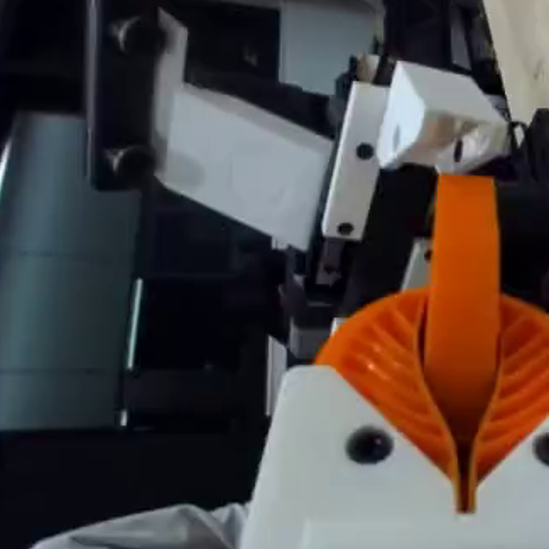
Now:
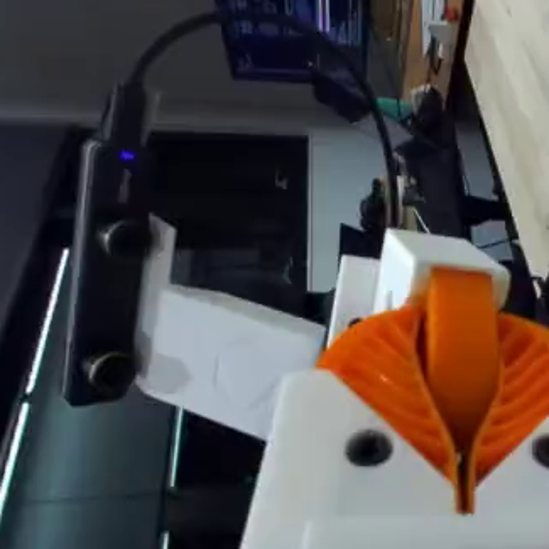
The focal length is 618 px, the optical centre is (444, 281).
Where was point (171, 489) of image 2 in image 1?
[129, 369]
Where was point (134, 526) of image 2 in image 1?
[93, 398]
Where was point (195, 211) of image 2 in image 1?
hidden
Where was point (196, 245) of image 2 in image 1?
hidden
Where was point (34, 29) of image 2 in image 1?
out of view
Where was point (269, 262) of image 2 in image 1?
hidden
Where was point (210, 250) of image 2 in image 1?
hidden
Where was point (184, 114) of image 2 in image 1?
out of view
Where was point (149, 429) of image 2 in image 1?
[106, 307]
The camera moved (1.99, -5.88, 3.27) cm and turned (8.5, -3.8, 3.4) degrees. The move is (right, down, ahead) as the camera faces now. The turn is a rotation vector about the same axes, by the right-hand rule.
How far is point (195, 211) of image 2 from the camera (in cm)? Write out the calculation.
In image 1: hidden, so can't triangulate
Estimated depth ≈ 237.8 cm
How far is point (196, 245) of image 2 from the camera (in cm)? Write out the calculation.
In image 1: hidden, so can't triangulate
Estimated depth ≈ 233.7 cm
